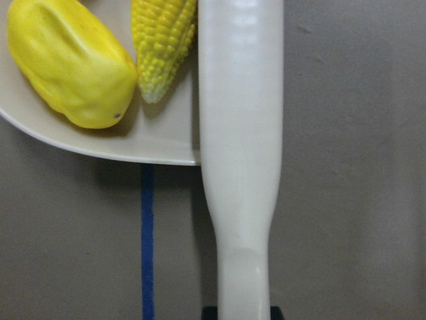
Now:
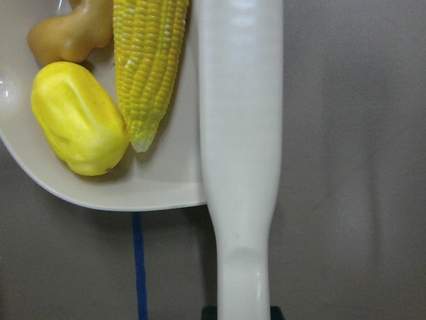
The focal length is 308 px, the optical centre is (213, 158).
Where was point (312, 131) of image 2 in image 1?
[392, 45]
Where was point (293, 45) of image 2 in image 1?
out of view
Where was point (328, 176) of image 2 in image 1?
[407, 105]
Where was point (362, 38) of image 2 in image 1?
out of view
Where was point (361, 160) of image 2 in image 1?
out of view
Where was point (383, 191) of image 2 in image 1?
out of view
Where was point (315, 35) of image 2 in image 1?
out of view
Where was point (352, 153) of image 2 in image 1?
out of view
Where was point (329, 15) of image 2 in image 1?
out of view
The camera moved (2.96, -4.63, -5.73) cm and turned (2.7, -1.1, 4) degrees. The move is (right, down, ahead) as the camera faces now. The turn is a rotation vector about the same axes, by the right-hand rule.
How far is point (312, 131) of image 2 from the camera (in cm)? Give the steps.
In image 1: (392, 45)
Lens distortion: small
Corrected for the turn = (392, 45) rotated by (-2.7, 1.1, -4) degrees = (389, 48)
Parallax in y = 48 - 131 = -83 px
Pixels from centre = 48 - 158 = -110 px
Depth = (focal length · move down - pixels from centre · move ahead) / parallax = (308 · (-4.63) - (-110) · (-5.73)) / (-83) = (-1426.04 - 630.3) / (-83) = -2056.34 / (-83) = 24.8 cm
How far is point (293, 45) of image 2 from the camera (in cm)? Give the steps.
In image 1: out of view, so can't triangulate
Estimated depth ≈ 24.5 cm
